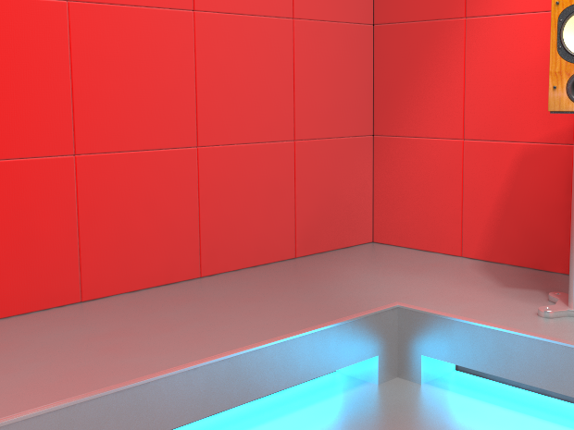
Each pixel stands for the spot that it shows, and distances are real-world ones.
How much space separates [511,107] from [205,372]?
1.72 meters

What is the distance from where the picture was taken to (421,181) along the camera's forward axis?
11.7 ft

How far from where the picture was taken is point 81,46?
2723mm

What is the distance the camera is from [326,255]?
3.54 m

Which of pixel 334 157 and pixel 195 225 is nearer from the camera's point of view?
pixel 195 225

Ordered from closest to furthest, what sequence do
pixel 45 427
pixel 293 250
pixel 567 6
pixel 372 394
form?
pixel 45 427 < pixel 567 6 < pixel 372 394 < pixel 293 250

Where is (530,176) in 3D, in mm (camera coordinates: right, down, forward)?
(958, -153, 3179)

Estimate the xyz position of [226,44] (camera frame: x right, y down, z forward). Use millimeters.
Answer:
(-230, -648, 3126)

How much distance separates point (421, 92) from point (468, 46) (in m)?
0.31

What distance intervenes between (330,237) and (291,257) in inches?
9.6

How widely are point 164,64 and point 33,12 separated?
1.66 feet

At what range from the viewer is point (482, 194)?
11.0 ft

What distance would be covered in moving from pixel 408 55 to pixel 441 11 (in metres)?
0.25

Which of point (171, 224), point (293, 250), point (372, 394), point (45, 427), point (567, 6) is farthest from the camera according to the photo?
point (293, 250)

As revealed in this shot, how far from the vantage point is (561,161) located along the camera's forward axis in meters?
3.08

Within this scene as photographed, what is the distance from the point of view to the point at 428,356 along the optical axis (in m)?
2.65

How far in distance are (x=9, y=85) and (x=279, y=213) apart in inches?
48.6

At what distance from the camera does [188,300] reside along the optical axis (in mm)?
2834

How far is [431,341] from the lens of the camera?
263 cm

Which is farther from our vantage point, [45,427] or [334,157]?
[334,157]

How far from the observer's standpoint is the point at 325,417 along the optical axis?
2.44 metres

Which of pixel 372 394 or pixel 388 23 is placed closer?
pixel 372 394

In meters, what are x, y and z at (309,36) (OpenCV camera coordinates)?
(0.10, -0.75, 3.42)
